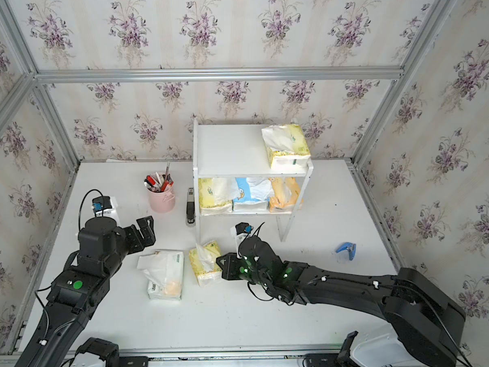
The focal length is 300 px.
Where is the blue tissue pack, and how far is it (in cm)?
(245, 202), 83.5 cm
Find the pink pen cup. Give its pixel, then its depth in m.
(161, 202), 1.009 m
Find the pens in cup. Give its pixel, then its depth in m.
(157, 183), 1.023 m
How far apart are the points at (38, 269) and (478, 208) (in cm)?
127.3
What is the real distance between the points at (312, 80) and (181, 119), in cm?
48.3
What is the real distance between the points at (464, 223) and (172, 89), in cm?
94.4
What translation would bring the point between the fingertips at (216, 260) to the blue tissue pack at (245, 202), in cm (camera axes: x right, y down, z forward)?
8.3, -16.5, -1.2
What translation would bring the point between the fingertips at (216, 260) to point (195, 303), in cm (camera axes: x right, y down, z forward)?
-5.8, 12.8, 1.3
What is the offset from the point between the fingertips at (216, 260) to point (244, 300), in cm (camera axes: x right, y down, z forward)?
8.4, 12.1, 1.7
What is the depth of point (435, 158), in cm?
87.7
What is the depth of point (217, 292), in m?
0.877
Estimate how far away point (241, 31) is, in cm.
89.4
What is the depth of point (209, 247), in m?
0.884
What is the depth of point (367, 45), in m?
0.924
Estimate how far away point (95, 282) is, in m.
0.516
